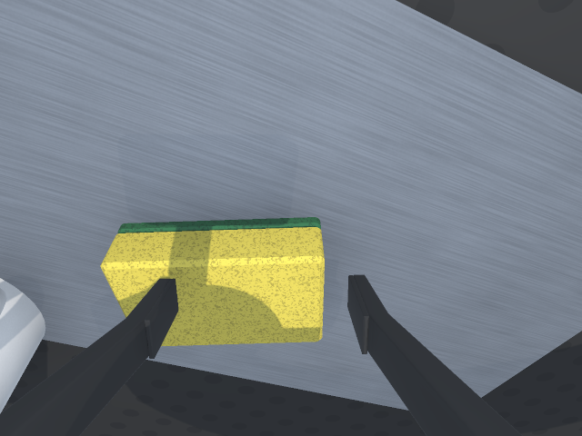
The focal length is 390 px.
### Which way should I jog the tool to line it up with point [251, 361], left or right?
left

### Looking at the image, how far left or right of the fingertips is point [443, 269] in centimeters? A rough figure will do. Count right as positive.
9

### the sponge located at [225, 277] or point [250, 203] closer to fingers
sponge located at [225, 277]

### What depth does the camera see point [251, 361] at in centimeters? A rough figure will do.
25

